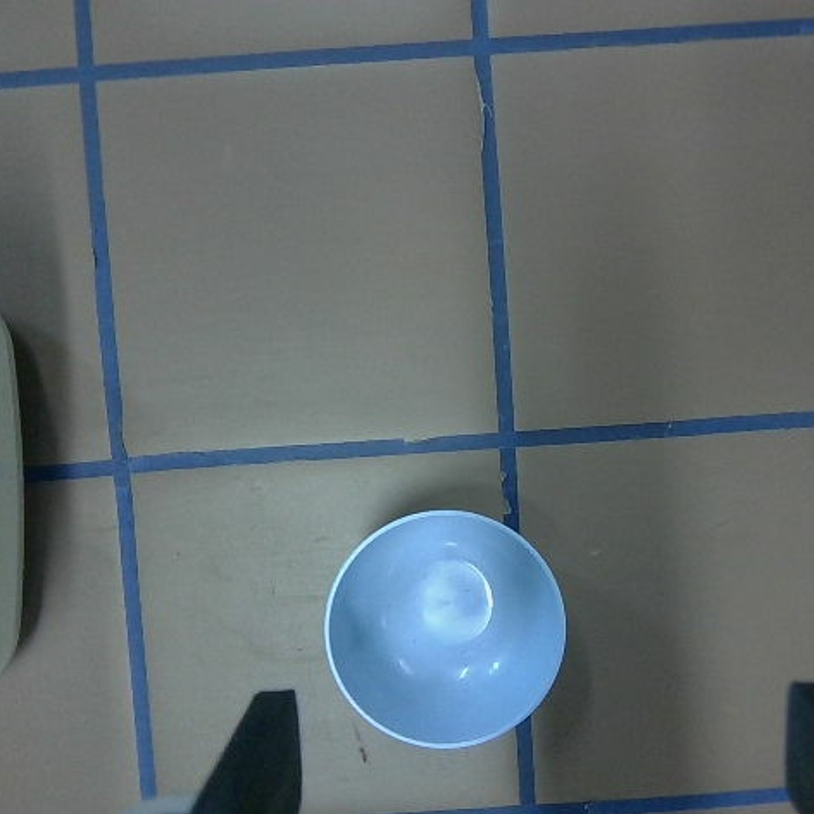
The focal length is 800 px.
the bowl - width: 5.4 inches
